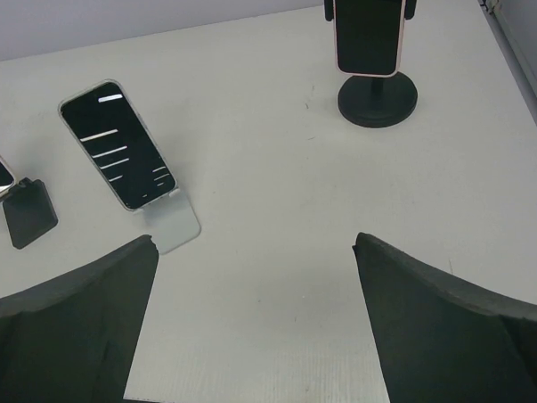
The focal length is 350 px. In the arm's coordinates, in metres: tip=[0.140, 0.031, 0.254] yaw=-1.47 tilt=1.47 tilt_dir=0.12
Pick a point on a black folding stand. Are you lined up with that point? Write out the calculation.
Black folding stand: at (370, 102)
Where the gripper would land, going straight down: (312, 350)
Gap right in the image ~ 0.113 m
Gap up in the image ~ 0.327 m
Image right, in the arm's axes = (cos(yaw), sin(yaw)) = (cos(-1.47), sin(-1.47)) = (0.101, -0.995)
Image up, in the arm's axes = (-sin(yaw), cos(yaw)) = (0.995, 0.101)
Move = gap right * image right + gap up * image up = 0.113 * (0.101, -0.995) + 0.327 * (0.995, 0.101) = (0.337, -0.079) m
Target = tip + move = (0.140, 0.031) + (0.337, -0.079) = (0.477, -0.048) m
Distance to move = sqrt(0.337**2 + (-0.079)**2) = 0.346 m
Lined up (within 0.02 m)? 0.346 >= 0.02, so no
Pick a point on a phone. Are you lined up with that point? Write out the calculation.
Phone: at (101, 118)
Where the gripper would land, going straight down: (312, 350)
Gap right in the image ~ -0.202 m
Gap up in the image ~ 0.223 m
Image right, in the arm's axes = (cos(yaw), sin(yaw)) = (cos(-1.47), sin(-1.47)) = (0.101, -0.995)
Image up, in the arm's axes = (-sin(yaw), cos(yaw)) = (0.995, 0.101)
Move = gap right * image right + gap up * image up = -0.202 * (0.101, -0.995) + 0.223 * (0.995, 0.101) = (0.201, 0.224) m
Target = tip + move = (0.140, 0.031) + (0.201, 0.224) = (0.341, 0.255) m
Distance to move = sqrt(0.201**2 + 0.224**2) = 0.301 m
Lined up (within 0.02 m)? 0.301 >= 0.02, so no
